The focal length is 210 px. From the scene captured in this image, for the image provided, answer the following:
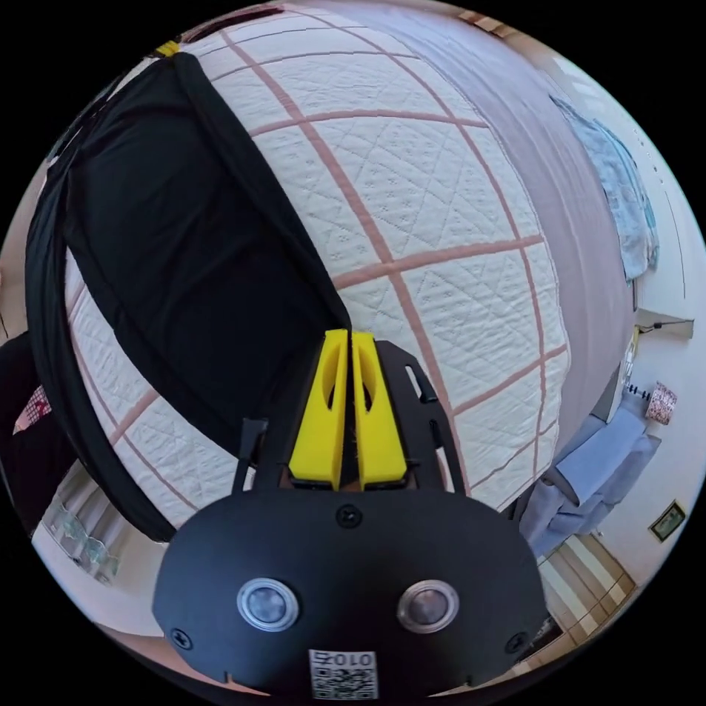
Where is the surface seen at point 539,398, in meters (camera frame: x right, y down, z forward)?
(0.308, 0.073, 0.252)

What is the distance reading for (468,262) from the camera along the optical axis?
18.3 cm

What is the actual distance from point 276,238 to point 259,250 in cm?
1.7

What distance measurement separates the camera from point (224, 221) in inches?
5.38

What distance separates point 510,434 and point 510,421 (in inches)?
1.16

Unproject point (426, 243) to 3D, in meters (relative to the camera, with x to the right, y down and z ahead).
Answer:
(0.068, -0.103, 0.172)

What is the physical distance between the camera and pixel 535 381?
240 mm

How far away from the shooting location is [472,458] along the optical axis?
250 mm

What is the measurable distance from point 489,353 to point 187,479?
41.1cm

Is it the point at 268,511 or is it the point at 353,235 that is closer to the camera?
the point at 268,511

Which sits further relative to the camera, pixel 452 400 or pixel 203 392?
pixel 452 400

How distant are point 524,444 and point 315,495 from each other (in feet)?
1.365

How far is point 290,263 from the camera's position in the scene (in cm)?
15.8

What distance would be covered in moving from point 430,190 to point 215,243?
0.670 ft

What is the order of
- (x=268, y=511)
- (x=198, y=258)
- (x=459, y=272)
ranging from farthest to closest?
(x=459, y=272), (x=198, y=258), (x=268, y=511)

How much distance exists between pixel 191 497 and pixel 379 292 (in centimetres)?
35.7

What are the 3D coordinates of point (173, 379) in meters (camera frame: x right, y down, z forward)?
(-0.177, 0.024, 0.158)

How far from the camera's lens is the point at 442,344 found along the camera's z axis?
198 mm

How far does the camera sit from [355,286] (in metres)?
0.173

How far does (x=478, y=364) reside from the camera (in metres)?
0.212

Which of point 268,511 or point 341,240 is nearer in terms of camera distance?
point 268,511

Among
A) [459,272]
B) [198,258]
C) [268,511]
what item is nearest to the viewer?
[268,511]

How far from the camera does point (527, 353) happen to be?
0.224 meters
